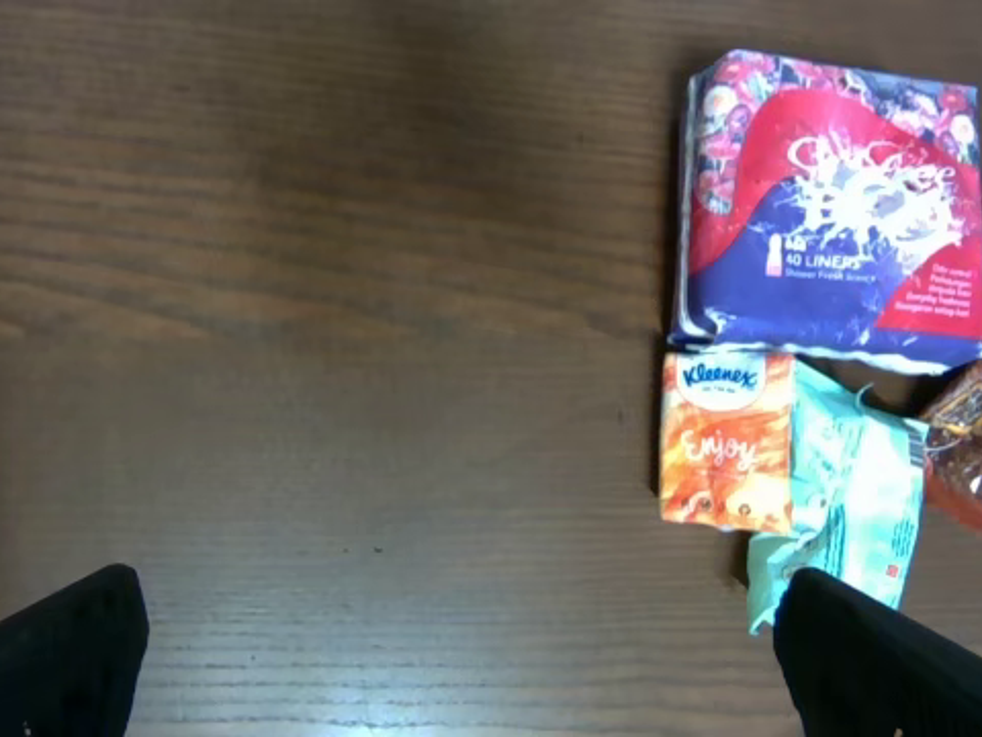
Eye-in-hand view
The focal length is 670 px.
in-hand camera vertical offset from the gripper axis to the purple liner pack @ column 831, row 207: 14 millimeters up.
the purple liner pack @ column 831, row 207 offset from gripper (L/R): 150 millimeters right.
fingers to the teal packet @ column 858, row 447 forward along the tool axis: 172 millimeters.
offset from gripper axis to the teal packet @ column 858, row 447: 174 millimeters right, 83 millimeters down.
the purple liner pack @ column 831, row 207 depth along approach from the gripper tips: 196 millimeters.
